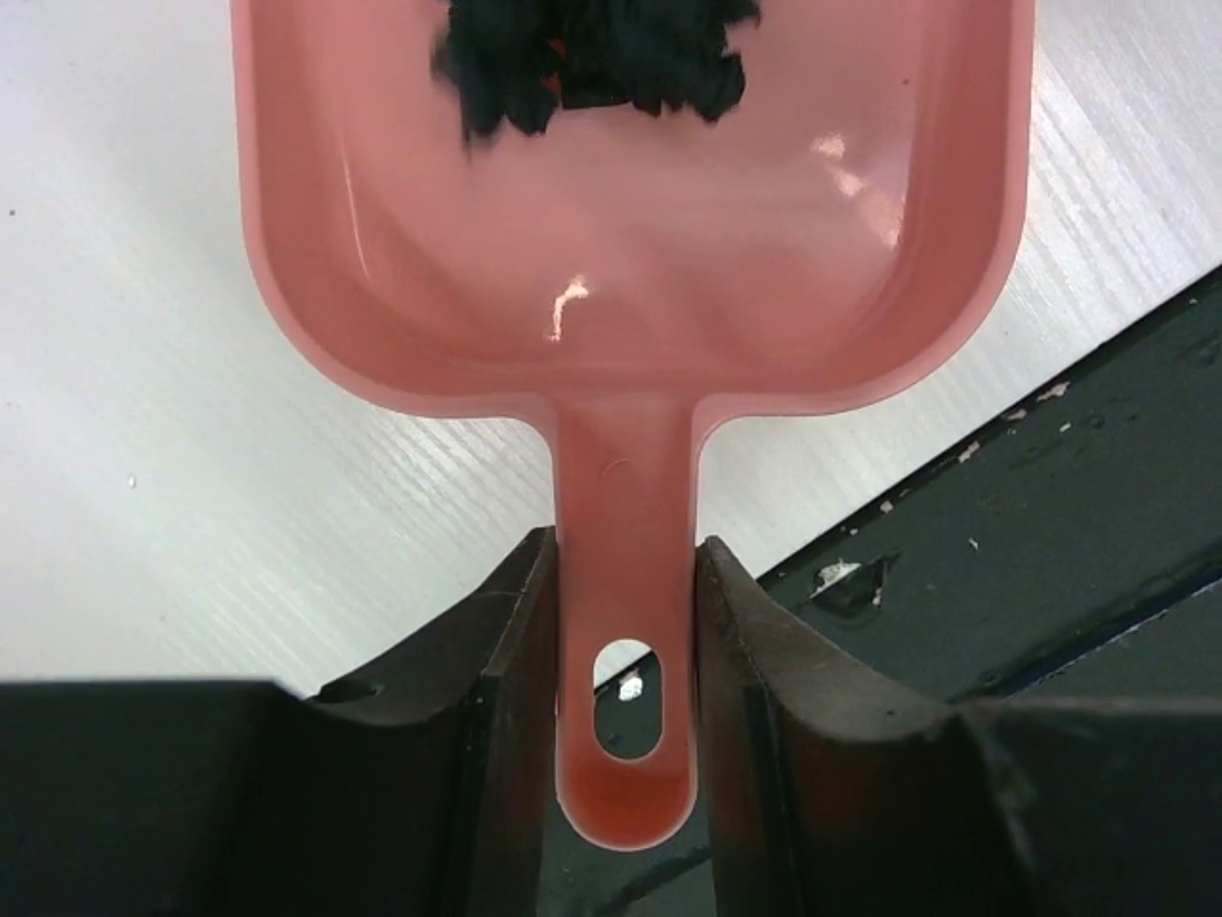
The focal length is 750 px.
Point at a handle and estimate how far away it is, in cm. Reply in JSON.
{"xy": [625, 449], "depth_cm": 13.5}
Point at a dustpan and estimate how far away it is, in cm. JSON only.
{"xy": [625, 281], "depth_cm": 16.4}
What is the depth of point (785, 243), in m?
0.160
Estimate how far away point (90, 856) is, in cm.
3.1
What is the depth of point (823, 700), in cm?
7.1
